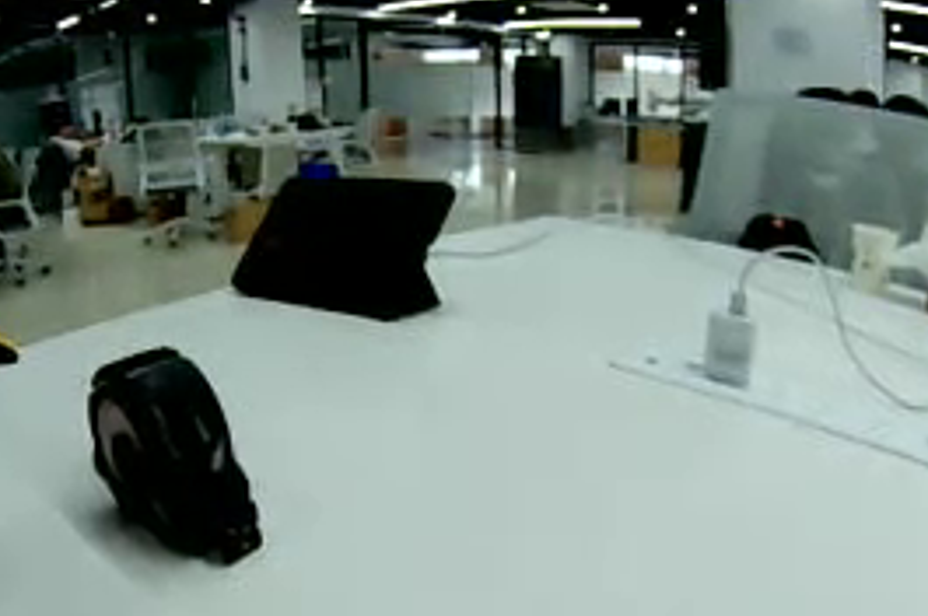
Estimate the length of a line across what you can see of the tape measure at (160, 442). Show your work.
Real size ≈ 10.0 cm
Edge pixels: (130, 355), (199, 553)
Size in pixels = √((199 - 130)² + (553 - 355)²) = 210 px
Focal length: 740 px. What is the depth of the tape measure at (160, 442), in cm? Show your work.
Distance from the camera = focal length · real size / size in pixels = 740 · 10.0 / 210 = 35.2 cm
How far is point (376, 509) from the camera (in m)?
0.376
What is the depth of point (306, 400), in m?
0.510
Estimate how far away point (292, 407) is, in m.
0.501
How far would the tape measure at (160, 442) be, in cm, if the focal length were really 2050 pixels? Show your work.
Distance from the camera = focal length · real size / size in pixels = 2050 · 10.0 / 210 = 97.6 cm
